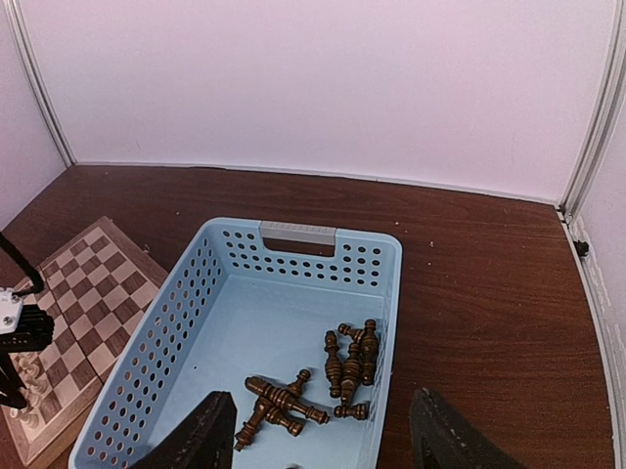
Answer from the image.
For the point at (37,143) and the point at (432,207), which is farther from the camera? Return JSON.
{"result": "point at (37,143)"}

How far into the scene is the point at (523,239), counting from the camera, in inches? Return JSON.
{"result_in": 16.0}

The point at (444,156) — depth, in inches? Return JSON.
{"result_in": 19.9}

